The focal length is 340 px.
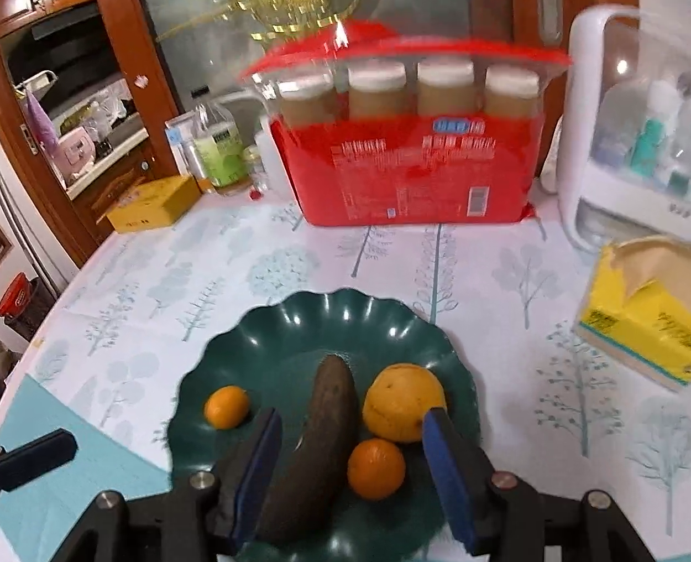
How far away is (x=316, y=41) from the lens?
0.281 m

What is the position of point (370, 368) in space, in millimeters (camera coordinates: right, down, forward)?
(20, 70, 262)

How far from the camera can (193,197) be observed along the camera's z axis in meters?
0.557

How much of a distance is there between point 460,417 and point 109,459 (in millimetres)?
324

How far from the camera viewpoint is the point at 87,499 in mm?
206

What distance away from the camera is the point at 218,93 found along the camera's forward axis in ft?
1.473

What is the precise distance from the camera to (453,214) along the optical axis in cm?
37.3

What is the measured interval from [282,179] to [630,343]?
0.471m

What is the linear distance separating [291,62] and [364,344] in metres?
0.277

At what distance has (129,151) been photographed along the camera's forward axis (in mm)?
1243

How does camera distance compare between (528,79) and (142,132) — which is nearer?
(528,79)

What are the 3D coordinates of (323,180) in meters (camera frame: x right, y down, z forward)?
(-0.024, -0.110, 0.357)

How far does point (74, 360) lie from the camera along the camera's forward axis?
340 mm

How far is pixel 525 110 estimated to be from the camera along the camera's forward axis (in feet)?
0.865

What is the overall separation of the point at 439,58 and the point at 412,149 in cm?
9.9

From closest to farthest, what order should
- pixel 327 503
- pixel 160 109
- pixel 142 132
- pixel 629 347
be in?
1. pixel 327 503
2. pixel 629 347
3. pixel 160 109
4. pixel 142 132

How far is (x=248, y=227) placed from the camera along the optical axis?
1.506 feet

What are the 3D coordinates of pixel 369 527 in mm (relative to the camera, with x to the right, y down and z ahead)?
(15, 156, 174)

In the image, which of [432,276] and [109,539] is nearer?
[109,539]

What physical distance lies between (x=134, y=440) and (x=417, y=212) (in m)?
0.386

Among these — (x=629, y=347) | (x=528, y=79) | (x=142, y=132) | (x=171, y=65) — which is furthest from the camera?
(x=142, y=132)

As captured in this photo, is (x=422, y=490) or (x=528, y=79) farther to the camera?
(x=528, y=79)

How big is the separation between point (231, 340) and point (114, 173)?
1.392m
